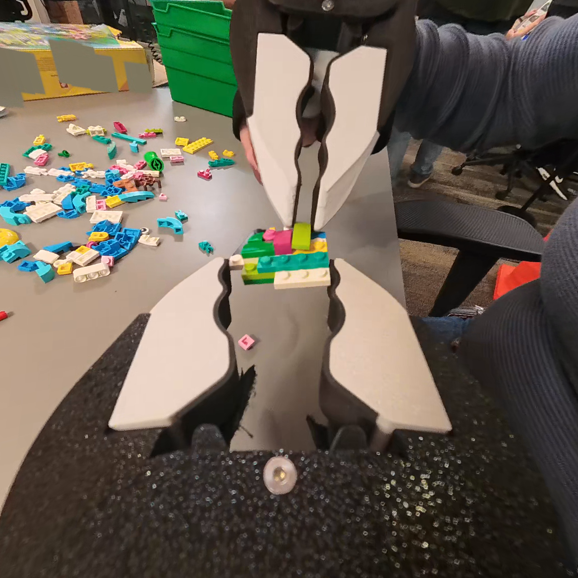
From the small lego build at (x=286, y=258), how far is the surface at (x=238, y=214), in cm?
18.9 cm
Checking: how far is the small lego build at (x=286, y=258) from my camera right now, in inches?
4.9 in
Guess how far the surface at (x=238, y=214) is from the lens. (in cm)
29.4 cm
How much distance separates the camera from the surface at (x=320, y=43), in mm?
146 mm
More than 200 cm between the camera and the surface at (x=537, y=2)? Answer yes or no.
yes
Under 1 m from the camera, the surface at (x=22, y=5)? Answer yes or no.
no
